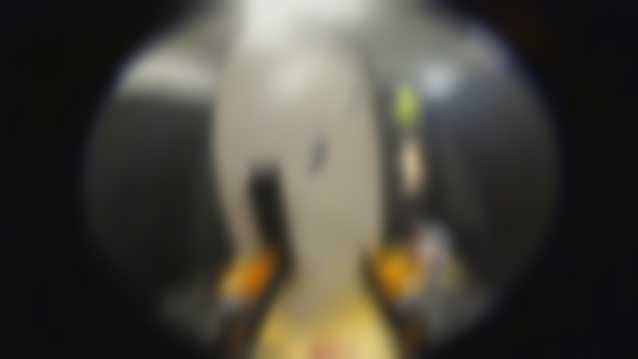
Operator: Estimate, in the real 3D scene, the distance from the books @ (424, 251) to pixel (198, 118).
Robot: 63.9 inches
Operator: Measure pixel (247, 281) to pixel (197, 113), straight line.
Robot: 54.7 inches
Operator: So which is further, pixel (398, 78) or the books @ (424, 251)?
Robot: pixel (398, 78)
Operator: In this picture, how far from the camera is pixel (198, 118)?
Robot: 34.1 inches
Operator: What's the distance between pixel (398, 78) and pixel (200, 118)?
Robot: 64.9 inches
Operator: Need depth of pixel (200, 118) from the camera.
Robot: 34.9 inches
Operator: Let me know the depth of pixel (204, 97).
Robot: 34.7 inches
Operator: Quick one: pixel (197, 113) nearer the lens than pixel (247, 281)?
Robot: nope
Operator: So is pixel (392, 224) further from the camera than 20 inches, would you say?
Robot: yep
